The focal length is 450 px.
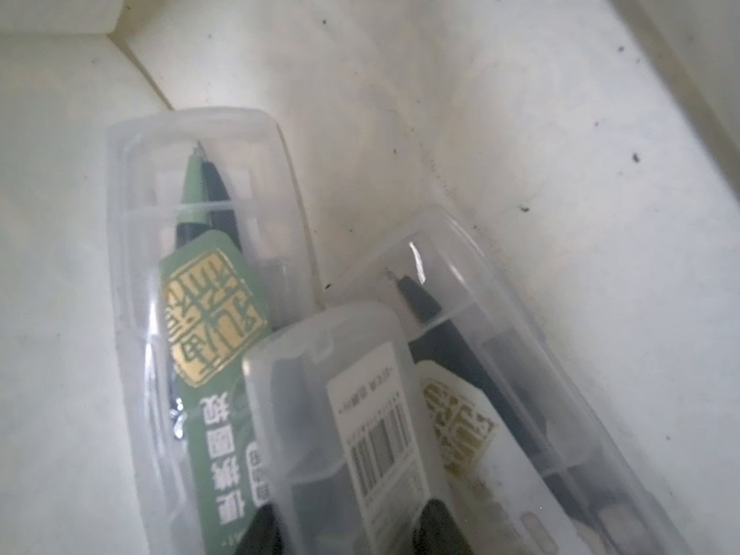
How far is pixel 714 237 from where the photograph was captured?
10.4cm

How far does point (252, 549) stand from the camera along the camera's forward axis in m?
0.079

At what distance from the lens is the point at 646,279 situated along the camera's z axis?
0.368 ft

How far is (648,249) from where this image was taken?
0.110 meters

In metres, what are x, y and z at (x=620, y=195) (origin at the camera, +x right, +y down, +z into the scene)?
(0.058, -0.018, 0.109)

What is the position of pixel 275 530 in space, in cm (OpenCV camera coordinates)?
(-1.8, 4.5, 8.6)

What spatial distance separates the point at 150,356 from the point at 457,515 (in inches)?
3.96

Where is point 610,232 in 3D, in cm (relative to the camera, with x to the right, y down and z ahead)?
(5.7, -1.0, 11.2)

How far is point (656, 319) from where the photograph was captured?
114 mm

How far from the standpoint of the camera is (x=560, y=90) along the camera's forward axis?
107 millimetres

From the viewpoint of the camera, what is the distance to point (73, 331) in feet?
0.350

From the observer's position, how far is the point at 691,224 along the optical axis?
105 mm

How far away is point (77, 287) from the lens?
10.8 cm
